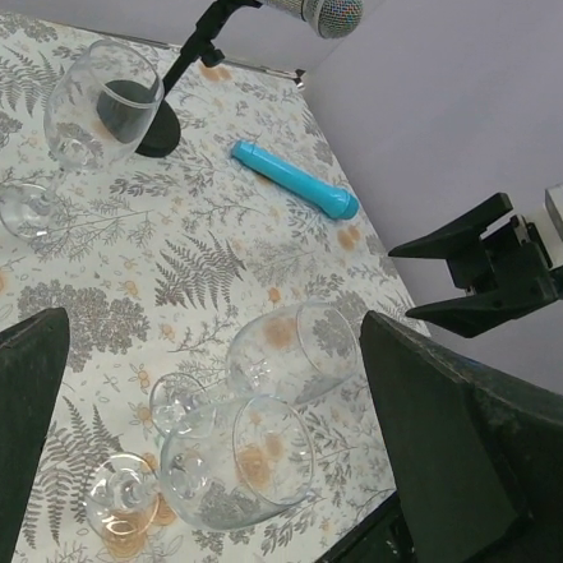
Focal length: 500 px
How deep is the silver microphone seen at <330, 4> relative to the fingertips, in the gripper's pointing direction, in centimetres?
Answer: Approximately 37.4 centimetres.
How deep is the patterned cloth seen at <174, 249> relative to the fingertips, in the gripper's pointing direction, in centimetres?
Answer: Approximately 30.2 centimetres.
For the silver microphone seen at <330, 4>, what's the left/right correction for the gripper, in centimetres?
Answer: Around 9.6 centimetres to the right.
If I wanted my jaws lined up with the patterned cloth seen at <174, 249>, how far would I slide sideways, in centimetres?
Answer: 5.4 centimetres to the left.
